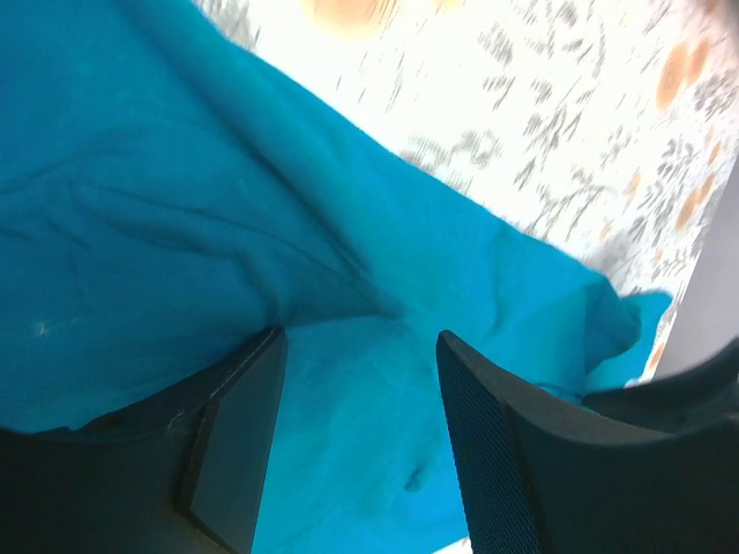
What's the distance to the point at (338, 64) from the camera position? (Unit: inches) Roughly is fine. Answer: 5
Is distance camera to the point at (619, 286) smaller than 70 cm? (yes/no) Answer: yes
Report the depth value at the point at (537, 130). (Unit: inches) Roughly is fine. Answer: 8
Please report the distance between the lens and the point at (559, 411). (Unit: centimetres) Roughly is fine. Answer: 8
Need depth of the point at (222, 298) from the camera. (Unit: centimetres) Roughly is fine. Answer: 13
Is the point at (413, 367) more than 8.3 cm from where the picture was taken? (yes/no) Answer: yes
